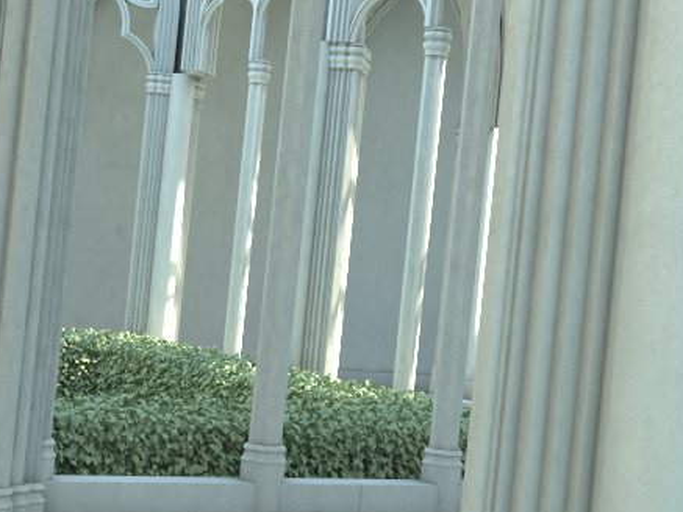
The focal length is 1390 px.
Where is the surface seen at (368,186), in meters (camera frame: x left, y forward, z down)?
(-0.44, 23.26, -1.16)

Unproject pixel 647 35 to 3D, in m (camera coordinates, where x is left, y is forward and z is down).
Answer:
(-0.67, 3.04, -0.48)

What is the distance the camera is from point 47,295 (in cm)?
722

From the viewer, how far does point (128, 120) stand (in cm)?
2100

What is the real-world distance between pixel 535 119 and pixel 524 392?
607 mm

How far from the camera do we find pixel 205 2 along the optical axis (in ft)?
52.7

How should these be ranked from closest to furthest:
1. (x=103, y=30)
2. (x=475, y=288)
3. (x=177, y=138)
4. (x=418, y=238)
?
(x=418, y=238) → (x=177, y=138) → (x=475, y=288) → (x=103, y=30)

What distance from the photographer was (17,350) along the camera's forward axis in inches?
274

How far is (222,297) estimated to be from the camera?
21926mm

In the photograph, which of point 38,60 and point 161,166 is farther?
point 161,166

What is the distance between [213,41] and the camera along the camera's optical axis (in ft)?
53.9

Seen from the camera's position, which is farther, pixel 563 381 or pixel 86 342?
pixel 86 342

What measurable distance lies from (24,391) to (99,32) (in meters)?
14.4

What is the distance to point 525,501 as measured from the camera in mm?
3049

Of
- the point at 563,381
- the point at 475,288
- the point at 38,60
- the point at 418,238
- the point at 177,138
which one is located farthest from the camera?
the point at 475,288

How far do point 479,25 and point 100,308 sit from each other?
1316 centimetres

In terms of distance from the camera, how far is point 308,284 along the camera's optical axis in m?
13.3

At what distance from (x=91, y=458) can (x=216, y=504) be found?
2.48 feet

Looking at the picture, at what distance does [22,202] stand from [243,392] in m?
5.74

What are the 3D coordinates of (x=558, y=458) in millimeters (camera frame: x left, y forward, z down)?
(-479, 3056, 446)

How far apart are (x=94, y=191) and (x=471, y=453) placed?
59.6ft

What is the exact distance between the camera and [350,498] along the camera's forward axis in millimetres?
8279
